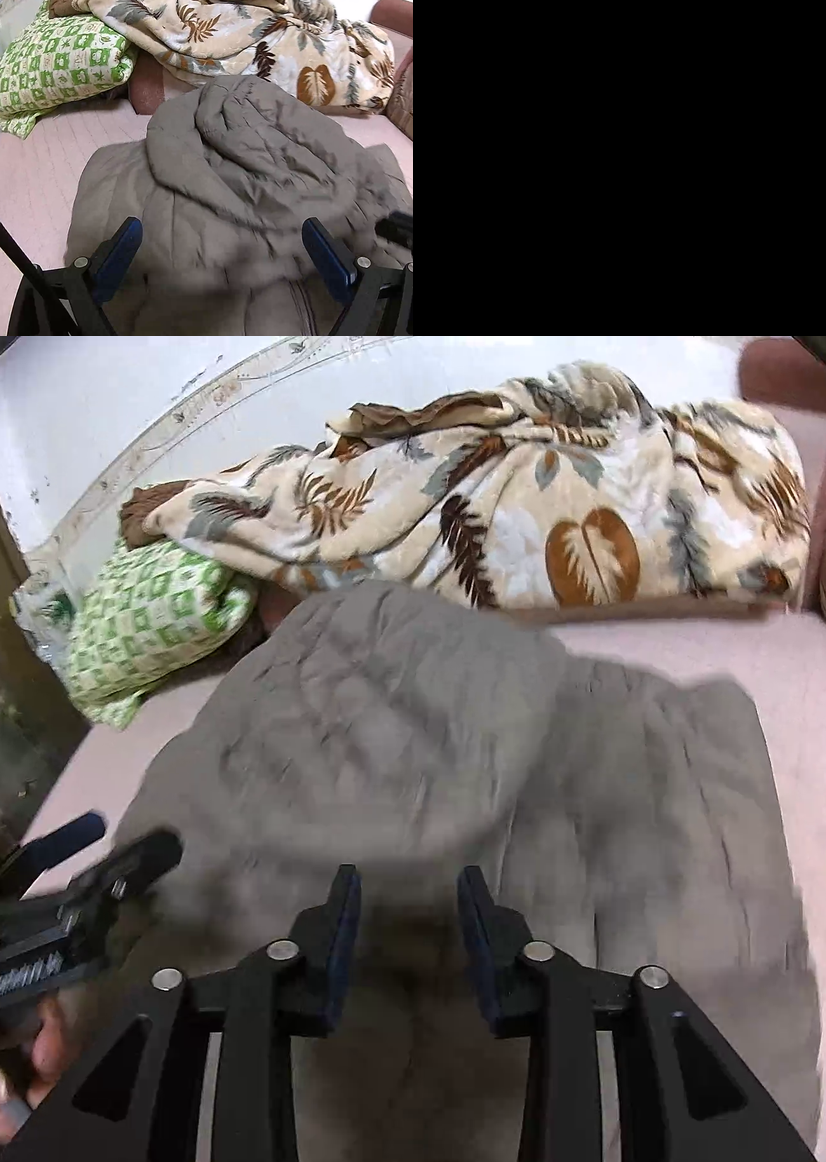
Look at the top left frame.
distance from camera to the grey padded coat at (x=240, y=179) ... 18.4cm.
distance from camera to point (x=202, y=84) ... 42.0cm.
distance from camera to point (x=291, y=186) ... 17.7cm.
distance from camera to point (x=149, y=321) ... 13.3cm.
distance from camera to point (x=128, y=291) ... 15.2cm.
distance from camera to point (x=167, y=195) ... 19.0cm.
